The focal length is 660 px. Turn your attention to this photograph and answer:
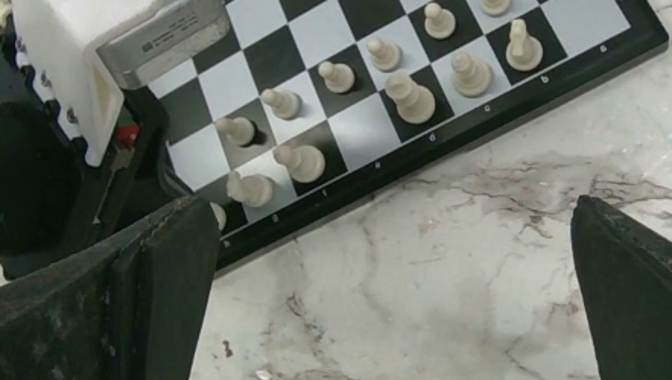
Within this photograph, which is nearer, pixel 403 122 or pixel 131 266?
pixel 131 266

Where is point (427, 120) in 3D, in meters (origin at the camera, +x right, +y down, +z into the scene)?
(0.047, -0.035, 0.334)

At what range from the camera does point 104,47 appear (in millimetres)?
198

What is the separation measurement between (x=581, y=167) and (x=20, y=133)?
0.795 ft

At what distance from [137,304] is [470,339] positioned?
0.801 ft

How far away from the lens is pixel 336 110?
355mm

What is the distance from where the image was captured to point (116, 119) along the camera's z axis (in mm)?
219

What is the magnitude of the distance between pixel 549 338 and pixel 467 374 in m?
0.045

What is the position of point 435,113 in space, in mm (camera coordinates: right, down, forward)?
(51, -39, 333)

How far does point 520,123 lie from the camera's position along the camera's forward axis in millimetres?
328

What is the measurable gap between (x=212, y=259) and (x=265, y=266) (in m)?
0.228

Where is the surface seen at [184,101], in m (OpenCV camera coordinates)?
(-0.087, -0.052, 0.395)

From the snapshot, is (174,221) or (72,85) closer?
(174,221)

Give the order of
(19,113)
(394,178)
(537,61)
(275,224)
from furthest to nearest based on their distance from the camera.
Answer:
(275,224)
(394,178)
(537,61)
(19,113)

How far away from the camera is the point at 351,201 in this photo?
347mm

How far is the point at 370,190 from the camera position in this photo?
343 mm

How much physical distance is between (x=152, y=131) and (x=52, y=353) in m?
0.164

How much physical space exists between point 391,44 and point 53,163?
0.562 ft

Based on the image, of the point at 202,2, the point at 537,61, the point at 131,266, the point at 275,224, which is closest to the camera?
the point at 131,266

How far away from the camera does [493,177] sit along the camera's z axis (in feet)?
1.097

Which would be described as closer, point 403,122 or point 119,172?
point 119,172

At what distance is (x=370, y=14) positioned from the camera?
1.161 ft

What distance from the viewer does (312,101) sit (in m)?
0.361
